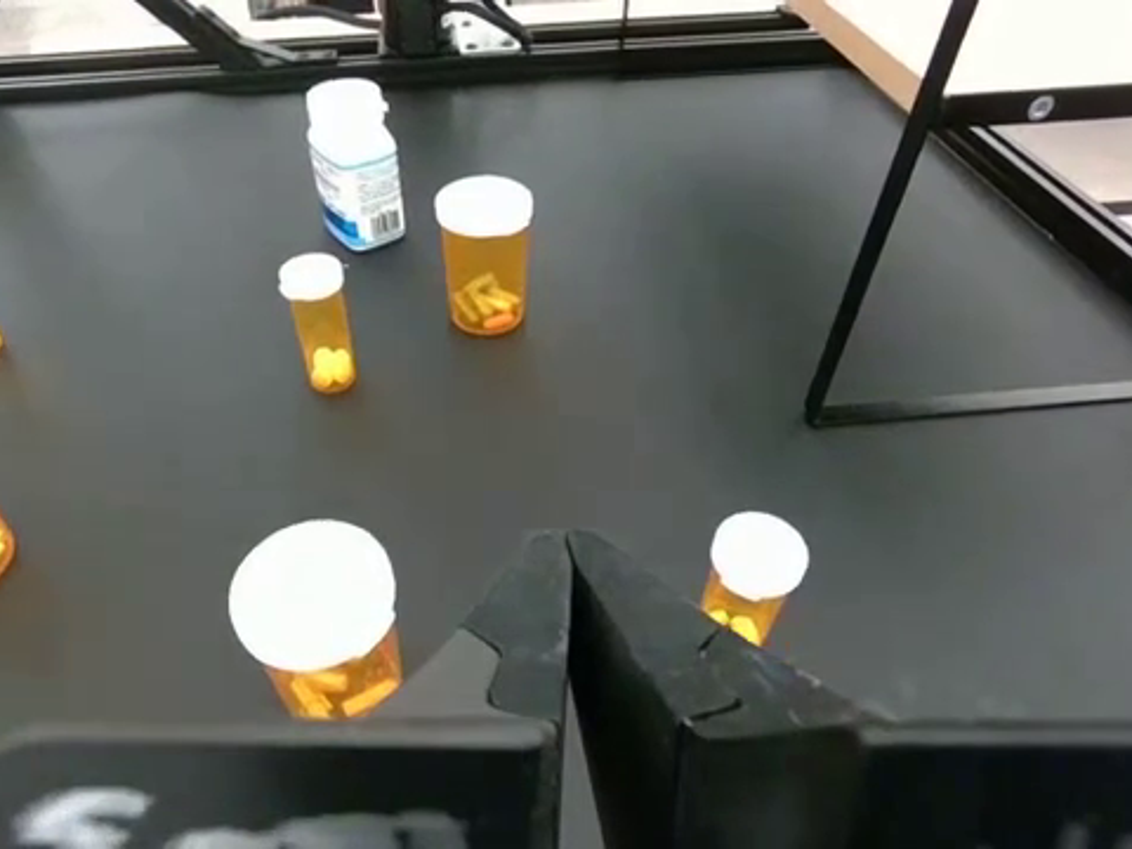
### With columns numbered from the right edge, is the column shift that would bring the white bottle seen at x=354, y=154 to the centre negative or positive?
negative

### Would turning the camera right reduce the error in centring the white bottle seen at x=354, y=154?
no

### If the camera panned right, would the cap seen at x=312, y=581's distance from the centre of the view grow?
yes

